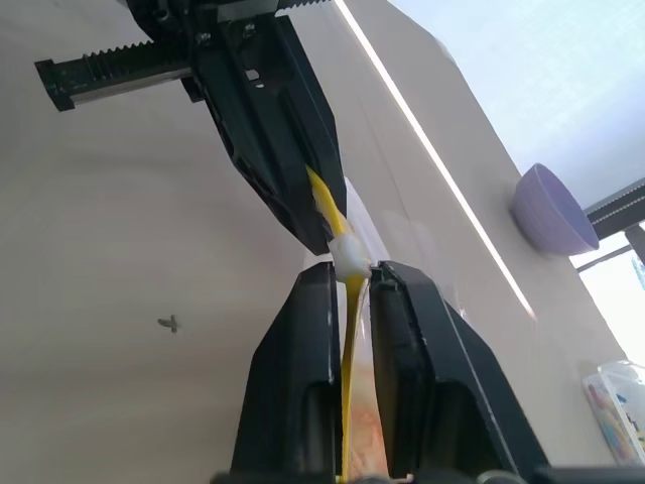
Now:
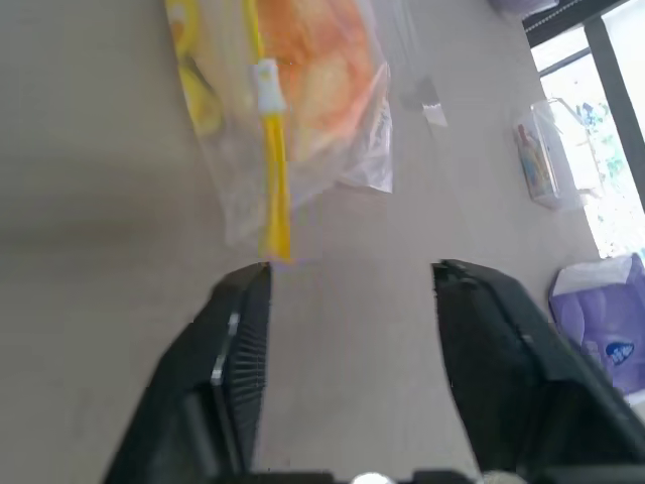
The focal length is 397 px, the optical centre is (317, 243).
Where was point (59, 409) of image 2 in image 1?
out of view
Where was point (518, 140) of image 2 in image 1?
[591, 401]
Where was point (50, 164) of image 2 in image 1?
out of view
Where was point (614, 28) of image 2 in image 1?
out of view
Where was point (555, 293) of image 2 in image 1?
out of view
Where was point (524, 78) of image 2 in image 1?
[579, 313]
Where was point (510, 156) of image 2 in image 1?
[587, 425]
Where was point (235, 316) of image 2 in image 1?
on the gripper
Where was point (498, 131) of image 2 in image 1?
[569, 400]
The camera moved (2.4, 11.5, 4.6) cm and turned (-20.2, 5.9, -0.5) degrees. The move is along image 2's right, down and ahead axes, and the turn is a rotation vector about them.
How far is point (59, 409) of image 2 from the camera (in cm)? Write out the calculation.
Same point in image 1: out of view, so can't triangulate
Depth ≈ 8.9 cm
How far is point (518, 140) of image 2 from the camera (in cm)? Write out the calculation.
Same point in image 1: (591, 401)
Lens distortion: small
Without the rotation = (591, 401) rotated by (20.2, -5.9, 0.5) degrees = (518, 251)
Disparity in y = 251 − 140 = 111 px
Pixels from centre = 251 − 243 = 8 px
Depth = (focal length × move down − pixels from centre × move ahead) ÷ disparity = (397 × 11.5 − 8 × 4.6) ÷ 111 = (4565.5 − 36.8) ÷ 111 = 4528.7 ÷ 111 = 40.8 cm
